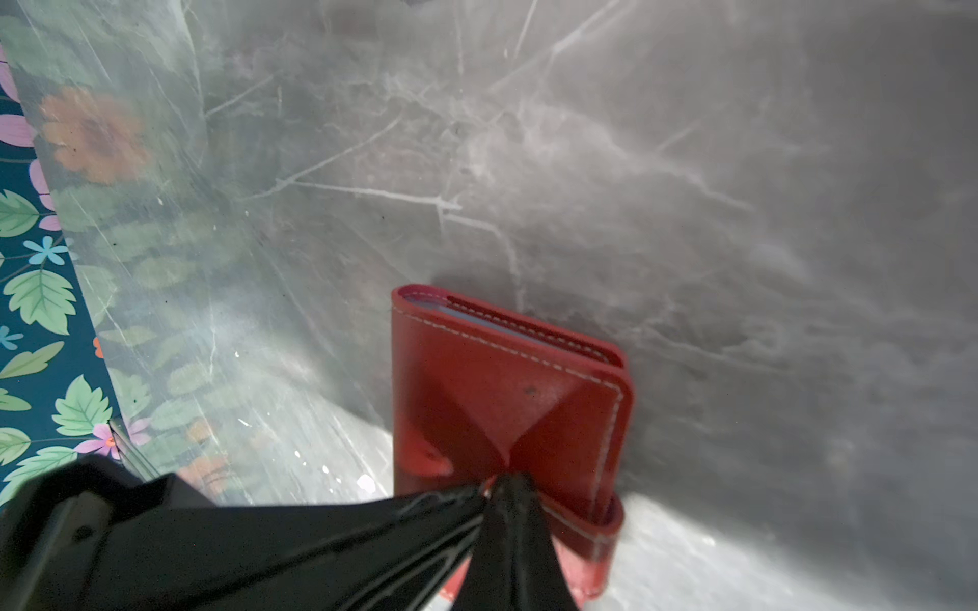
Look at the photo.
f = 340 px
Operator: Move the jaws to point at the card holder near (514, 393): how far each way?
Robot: Right by 0.2 cm / up by 2.7 cm
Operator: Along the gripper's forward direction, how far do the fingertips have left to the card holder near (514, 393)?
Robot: 0.7 cm
